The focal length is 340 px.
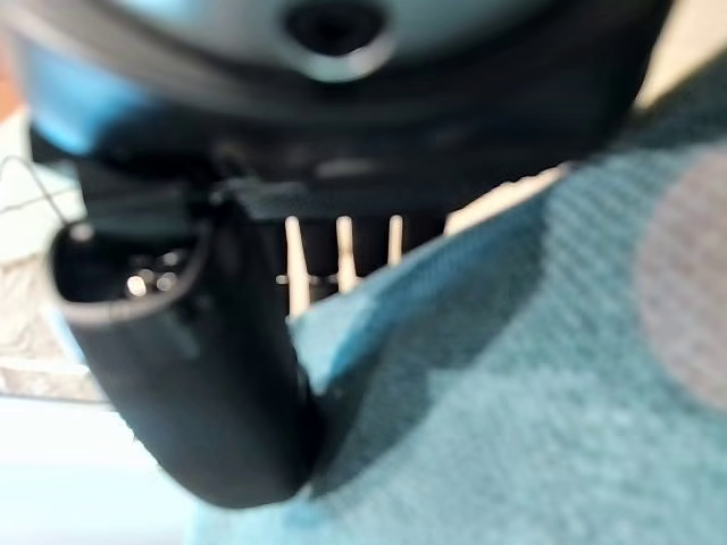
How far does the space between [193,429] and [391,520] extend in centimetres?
5.6

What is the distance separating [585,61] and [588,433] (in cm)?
6.0

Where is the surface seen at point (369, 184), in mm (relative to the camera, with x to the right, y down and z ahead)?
(1, -18, 62)

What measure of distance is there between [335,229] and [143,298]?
4.10 inches

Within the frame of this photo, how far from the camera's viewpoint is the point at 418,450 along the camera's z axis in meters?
0.087

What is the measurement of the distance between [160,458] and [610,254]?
100mm

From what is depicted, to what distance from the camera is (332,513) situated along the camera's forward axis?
0.100 meters

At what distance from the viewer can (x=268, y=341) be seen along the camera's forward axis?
6.7 cm

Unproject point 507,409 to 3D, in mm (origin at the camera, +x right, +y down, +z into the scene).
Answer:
(32, 28, 76)

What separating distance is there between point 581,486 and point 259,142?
0.079 metres

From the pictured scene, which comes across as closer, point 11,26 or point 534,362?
point 11,26

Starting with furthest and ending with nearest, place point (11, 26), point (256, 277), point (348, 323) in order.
point (348, 323)
point (256, 277)
point (11, 26)

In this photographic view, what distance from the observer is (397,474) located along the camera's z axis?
8.9cm

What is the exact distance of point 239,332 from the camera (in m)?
0.061

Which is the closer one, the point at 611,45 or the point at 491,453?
the point at 611,45

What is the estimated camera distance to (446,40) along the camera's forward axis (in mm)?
43

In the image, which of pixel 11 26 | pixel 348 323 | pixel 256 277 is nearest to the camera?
pixel 11 26

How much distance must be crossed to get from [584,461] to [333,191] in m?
0.066

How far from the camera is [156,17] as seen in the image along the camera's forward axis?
0.039 metres

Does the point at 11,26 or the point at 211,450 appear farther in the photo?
the point at 211,450

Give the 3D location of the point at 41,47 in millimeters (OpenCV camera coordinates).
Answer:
(-38, -28, 40)

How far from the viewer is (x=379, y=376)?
101 millimetres

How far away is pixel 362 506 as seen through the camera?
0.309 feet
